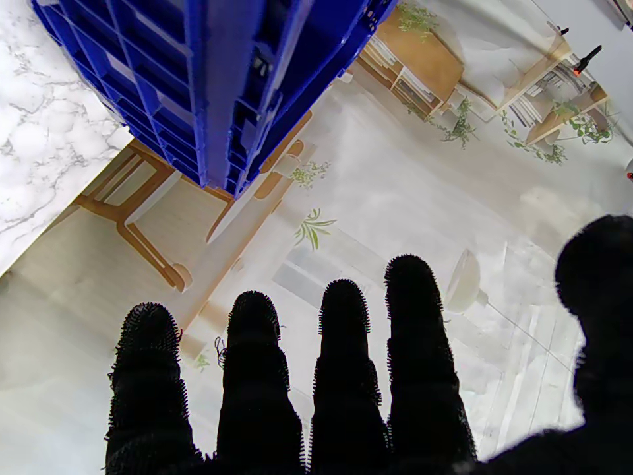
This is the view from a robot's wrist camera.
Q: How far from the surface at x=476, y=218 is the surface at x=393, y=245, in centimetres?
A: I get 22.1 cm.
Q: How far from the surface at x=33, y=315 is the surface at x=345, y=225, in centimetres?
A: I get 47.9 cm.
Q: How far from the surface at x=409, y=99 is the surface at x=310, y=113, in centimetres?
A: I get 29.1 cm.
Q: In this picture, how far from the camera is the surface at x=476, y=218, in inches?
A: It's about 29.5 in away.
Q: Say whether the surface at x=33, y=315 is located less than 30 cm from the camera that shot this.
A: no
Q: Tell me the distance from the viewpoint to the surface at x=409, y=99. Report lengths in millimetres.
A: It's about 871 mm away.
